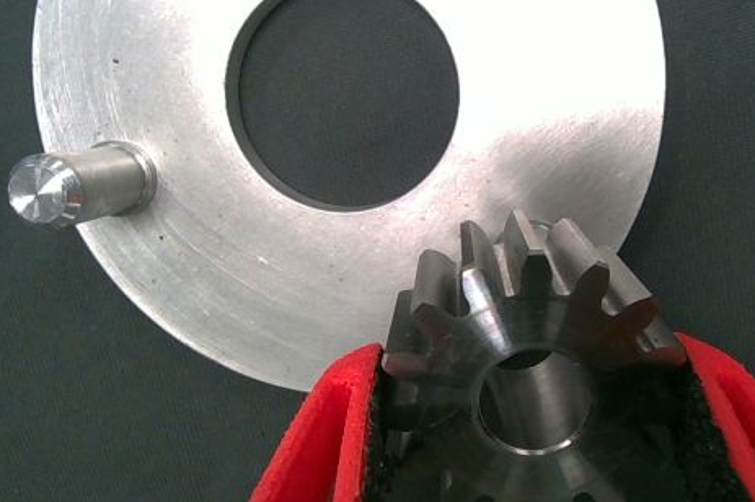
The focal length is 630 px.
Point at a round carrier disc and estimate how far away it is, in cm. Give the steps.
Position in the image: (157, 26)
Endpoints: (36, 101), (662, 101)
Span in the image = 662 - 36 = 626 px
Real span ~ 13.8 cm
Distance = focal length * real span / span in the image = 630 * 13.8 / 626 = 13.9 cm
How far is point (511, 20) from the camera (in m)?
0.134
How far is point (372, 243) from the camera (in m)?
0.142
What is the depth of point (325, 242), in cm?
14.3
